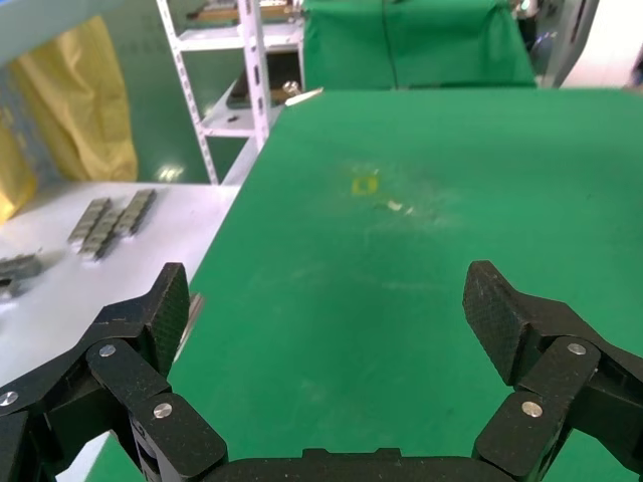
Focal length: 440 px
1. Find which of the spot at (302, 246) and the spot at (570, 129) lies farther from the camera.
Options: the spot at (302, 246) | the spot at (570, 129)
the spot at (570, 129)
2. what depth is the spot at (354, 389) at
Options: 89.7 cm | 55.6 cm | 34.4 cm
34.4 cm
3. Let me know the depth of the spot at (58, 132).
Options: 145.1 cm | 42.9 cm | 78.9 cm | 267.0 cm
78.9 cm
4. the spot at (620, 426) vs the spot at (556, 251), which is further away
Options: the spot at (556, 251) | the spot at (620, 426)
the spot at (556, 251)
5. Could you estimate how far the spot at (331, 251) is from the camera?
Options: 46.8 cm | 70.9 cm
46.8 cm
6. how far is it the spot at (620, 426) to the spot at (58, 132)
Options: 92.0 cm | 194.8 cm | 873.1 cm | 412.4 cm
92.0 cm
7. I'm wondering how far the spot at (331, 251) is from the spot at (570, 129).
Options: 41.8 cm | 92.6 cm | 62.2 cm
41.8 cm
